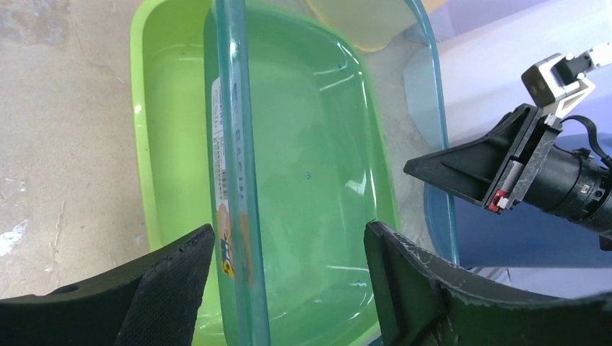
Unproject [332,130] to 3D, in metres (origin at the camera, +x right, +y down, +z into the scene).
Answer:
(0.028, -0.059, 0.405)

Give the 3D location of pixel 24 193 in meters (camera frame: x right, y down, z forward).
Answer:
(-0.220, 0.013, 0.236)

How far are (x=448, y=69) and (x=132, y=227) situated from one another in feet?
1.726

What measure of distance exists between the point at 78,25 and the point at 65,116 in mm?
86

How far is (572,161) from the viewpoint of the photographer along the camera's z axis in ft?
0.882

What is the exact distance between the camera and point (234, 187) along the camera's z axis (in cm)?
14.0

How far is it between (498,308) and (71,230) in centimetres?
30.2

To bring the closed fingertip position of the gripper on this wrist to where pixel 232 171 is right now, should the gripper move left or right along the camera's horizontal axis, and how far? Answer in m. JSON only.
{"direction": "left", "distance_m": 0.027}

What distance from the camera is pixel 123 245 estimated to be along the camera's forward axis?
27.0cm

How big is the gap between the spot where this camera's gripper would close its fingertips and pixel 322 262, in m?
0.252

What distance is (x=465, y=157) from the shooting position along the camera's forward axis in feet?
0.965

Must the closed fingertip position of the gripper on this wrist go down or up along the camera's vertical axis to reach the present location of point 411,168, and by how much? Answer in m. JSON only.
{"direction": "up", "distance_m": 0.033}

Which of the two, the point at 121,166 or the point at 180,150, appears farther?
the point at 180,150

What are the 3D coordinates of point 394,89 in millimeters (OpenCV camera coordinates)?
(155, -161, 573)

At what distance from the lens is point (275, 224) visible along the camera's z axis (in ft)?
1.164

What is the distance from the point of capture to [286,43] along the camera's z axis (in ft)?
1.131

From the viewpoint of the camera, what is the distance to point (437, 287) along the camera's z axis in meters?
0.073

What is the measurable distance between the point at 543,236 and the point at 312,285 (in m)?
0.349

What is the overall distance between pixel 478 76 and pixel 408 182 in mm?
207

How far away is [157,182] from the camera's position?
296mm

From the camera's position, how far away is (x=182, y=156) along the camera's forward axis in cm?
31.5

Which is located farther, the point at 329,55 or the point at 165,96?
the point at 329,55

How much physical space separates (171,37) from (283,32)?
112 mm

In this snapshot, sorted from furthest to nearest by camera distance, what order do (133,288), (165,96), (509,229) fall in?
(509,229) → (165,96) → (133,288)

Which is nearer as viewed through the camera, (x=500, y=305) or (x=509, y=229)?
(x=500, y=305)

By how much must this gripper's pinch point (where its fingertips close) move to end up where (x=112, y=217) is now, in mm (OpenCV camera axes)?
(-166, 11, 121)

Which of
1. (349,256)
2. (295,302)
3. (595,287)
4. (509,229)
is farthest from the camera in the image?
(595,287)
